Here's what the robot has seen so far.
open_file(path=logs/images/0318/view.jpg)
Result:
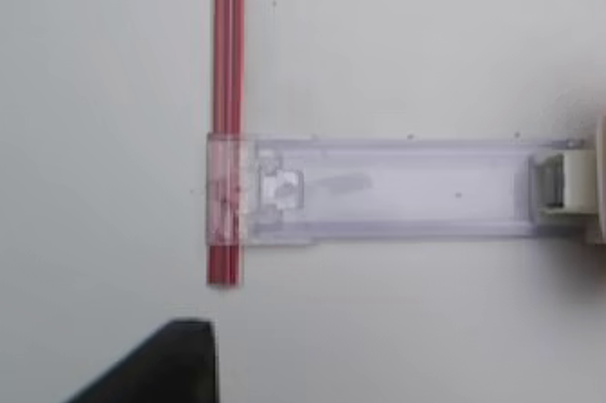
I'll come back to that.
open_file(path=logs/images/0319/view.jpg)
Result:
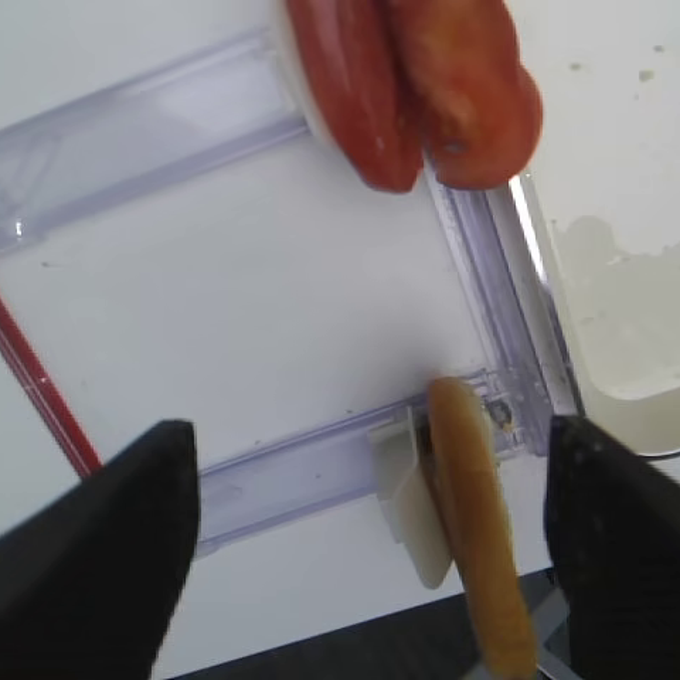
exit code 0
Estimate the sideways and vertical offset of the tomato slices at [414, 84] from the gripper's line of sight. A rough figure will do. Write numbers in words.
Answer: one centimetre to the right, then six centimetres up
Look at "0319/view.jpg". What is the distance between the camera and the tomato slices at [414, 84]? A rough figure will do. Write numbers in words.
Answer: eighteen centimetres
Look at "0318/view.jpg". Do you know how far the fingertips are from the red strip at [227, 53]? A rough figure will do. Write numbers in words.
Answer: twenty-two centimetres
